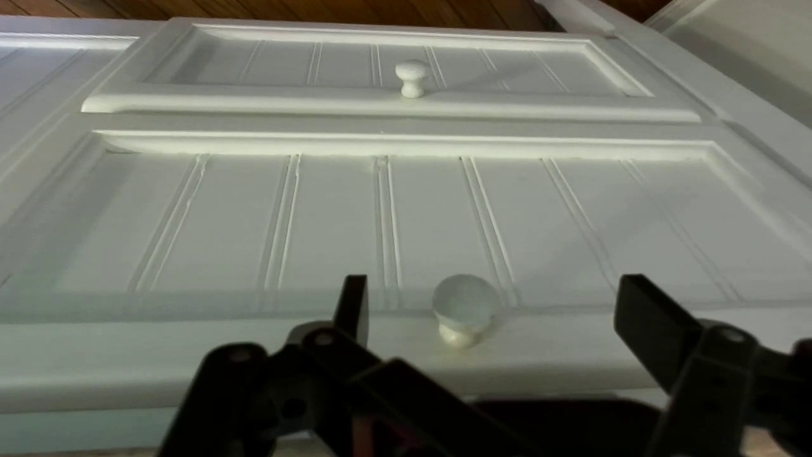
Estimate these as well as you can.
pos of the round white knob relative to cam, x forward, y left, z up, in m (0.174, -0.022, -0.029)
